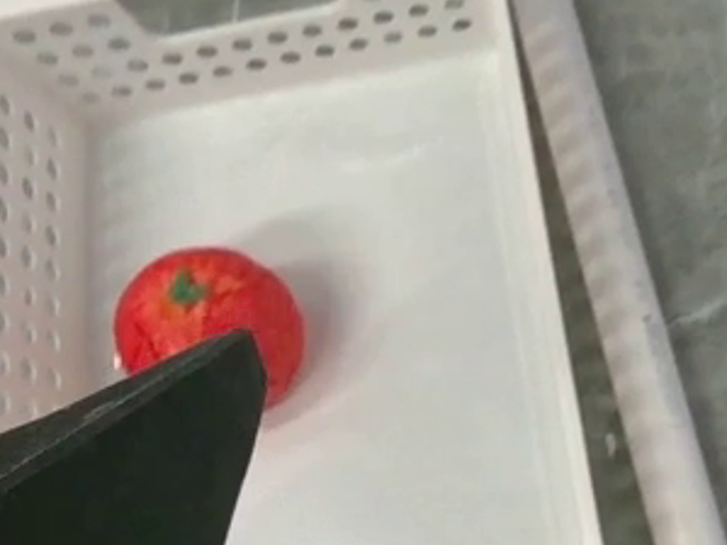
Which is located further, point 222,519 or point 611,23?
point 611,23

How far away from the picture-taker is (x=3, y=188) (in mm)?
443

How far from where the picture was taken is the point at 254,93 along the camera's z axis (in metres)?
0.48

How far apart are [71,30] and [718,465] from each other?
0.977 feet

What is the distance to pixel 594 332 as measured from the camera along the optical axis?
0.41 metres

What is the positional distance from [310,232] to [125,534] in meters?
0.34

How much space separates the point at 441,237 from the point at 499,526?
11.9 centimetres

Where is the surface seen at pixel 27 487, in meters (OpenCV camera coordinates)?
(-0.028, 0.019, 0.101)

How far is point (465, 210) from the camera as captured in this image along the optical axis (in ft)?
1.44

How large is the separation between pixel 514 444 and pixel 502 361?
0.03 meters

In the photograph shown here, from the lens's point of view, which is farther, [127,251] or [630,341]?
[127,251]

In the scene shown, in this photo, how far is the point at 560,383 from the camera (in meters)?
0.33

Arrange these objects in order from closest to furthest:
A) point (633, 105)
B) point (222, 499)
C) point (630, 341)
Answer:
point (222, 499)
point (630, 341)
point (633, 105)

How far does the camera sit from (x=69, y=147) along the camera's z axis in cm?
48.3

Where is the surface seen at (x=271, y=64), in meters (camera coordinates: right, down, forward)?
(-0.036, -0.088, 0.460)

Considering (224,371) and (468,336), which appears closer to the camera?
(224,371)

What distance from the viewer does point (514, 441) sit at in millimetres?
407

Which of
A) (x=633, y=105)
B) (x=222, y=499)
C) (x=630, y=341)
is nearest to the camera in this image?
(x=222, y=499)

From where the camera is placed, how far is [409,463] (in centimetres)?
41.6

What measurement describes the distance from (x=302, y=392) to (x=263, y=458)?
0.095 ft

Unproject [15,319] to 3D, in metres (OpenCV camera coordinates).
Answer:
(-0.127, 0.017, 0.436)

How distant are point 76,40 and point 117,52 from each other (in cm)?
1.6

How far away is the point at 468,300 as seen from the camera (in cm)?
42.8
